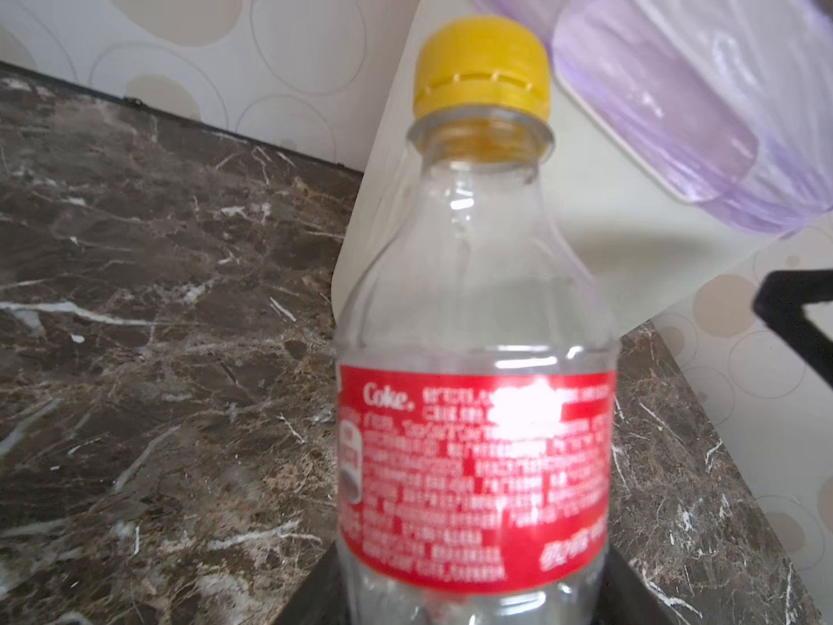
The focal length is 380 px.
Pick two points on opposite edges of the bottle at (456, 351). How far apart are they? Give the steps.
Real size ≈ 5.0 cm
Endpoints: (338, 351), (618, 351)
Size in the image = 618 − 338 = 280 px
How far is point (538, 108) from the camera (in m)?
0.076
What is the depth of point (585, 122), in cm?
14.9
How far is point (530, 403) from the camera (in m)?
0.058
